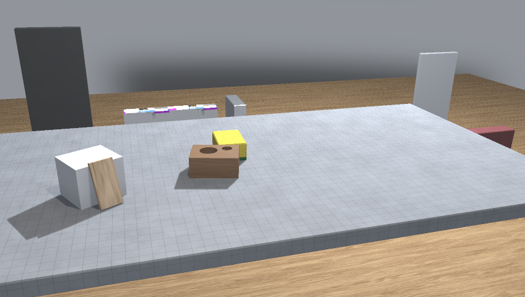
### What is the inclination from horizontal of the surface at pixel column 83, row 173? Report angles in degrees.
~90 deg

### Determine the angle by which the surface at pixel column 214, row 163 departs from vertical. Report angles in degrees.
~0 deg

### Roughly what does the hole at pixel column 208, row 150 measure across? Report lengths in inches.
~1.5 inches

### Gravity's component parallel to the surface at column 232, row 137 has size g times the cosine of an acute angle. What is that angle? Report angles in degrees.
~90 deg

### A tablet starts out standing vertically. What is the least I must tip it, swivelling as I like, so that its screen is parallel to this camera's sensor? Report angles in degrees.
~21 deg

